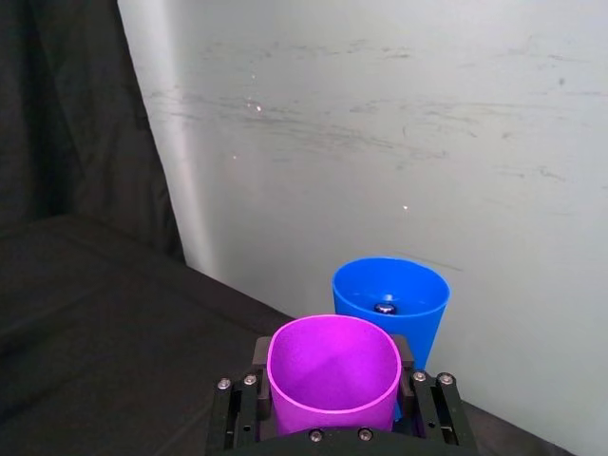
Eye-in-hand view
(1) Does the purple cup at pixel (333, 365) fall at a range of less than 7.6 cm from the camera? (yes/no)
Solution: No.
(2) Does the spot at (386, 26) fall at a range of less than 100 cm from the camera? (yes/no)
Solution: Yes.
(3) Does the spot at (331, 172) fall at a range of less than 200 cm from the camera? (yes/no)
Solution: Yes.
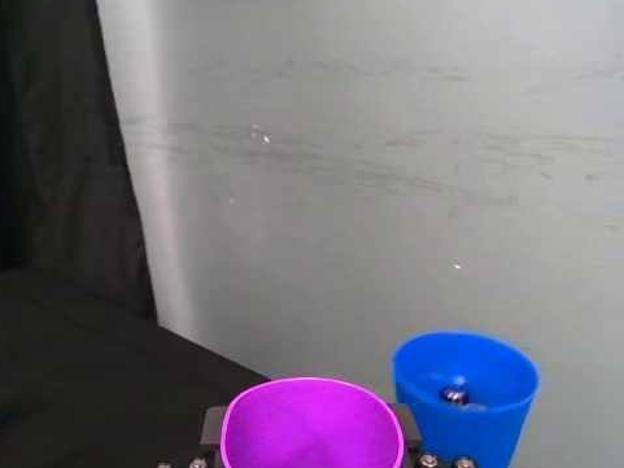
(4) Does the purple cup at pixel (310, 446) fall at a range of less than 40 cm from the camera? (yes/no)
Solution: Yes.
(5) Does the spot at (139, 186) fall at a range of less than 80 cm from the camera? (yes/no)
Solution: No.
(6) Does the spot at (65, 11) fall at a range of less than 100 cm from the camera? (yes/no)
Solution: Yes.
